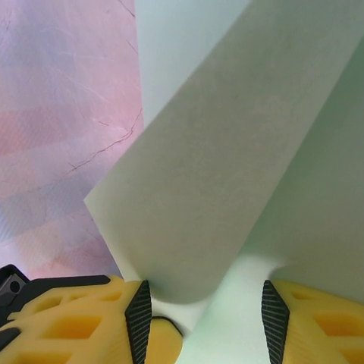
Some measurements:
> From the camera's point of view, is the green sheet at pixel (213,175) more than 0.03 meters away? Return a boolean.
True
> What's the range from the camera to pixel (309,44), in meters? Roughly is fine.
0.06
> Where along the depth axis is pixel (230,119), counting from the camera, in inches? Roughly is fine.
3
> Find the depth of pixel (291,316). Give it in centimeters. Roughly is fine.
6
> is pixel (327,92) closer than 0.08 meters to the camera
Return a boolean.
True
